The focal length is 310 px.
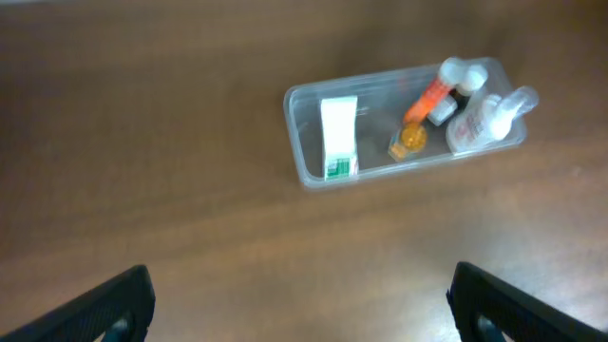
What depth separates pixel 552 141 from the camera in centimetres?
53.7

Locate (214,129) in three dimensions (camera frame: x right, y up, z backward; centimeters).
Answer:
(-14.3, 6.6, -48.4)

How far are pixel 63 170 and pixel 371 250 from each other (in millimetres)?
471

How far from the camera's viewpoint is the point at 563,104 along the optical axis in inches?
21.96

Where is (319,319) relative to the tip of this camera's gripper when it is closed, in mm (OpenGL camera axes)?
(21, -174, -336)

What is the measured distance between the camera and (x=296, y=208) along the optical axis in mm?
466

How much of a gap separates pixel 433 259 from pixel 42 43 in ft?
2.324

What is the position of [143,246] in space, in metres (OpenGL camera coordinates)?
(-0.227, -0.105, -0.432)

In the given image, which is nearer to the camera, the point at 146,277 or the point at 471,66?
the point at 146,277

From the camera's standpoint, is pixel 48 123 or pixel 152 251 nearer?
pixel 152 251

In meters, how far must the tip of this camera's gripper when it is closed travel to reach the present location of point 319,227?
0.372

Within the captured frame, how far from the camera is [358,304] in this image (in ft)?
1.448

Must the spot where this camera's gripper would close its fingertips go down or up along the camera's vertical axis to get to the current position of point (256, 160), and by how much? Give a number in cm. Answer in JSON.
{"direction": "up", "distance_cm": 5.2}

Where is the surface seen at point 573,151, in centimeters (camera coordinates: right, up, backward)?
(47.1, 3.6, -53.6)

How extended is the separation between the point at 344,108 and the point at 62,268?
1.455 feet

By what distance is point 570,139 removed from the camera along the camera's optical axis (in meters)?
0.541

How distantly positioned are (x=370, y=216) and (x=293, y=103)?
0.679 feet

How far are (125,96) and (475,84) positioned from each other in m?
0.520

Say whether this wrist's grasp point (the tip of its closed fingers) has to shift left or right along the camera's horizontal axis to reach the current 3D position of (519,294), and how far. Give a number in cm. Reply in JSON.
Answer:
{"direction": "right", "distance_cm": 5.1}

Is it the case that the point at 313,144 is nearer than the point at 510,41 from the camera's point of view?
Yes

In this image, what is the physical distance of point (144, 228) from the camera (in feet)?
1.439

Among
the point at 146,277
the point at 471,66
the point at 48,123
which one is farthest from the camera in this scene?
the point at 48,123

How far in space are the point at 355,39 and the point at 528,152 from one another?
35.9cm

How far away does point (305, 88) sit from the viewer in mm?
406

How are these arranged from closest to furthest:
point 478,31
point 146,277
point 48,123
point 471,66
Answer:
1. point 146,277
2. point 471,66
3. point 48,123
4. point 478,31

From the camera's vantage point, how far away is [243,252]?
0.444m

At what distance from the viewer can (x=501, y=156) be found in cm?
52.0
